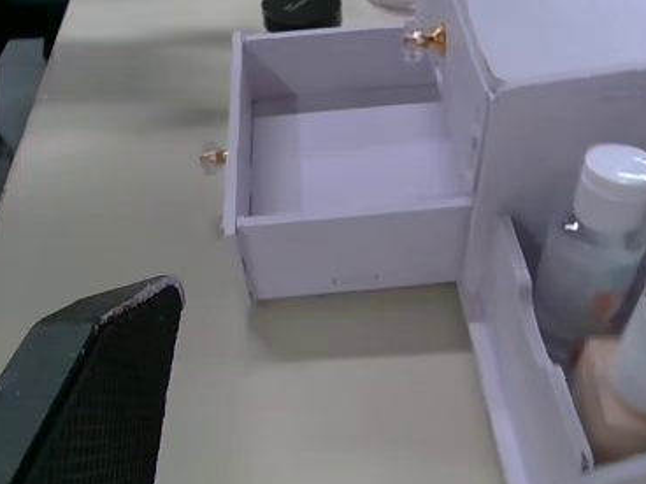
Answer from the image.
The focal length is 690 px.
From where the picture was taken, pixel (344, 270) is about 30.6 cm away.
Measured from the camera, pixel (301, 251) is 29.5 cm away.
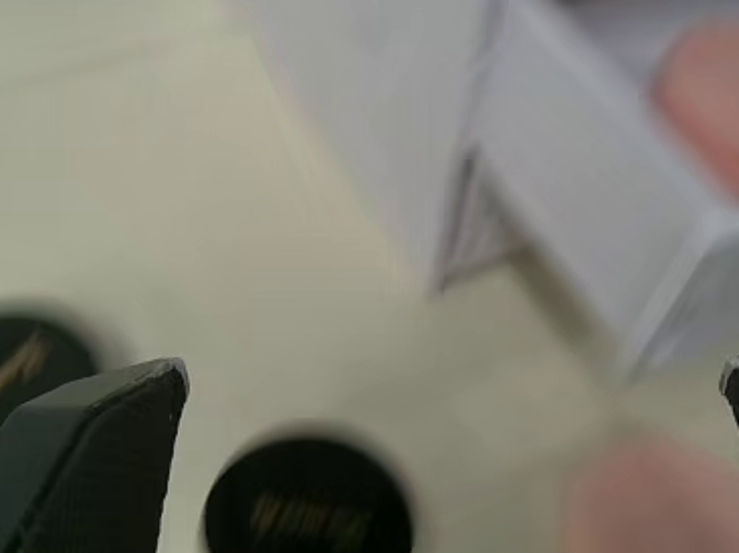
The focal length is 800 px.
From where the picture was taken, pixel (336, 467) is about 20.2 cm away.
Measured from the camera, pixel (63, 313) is 25.2 cm away.
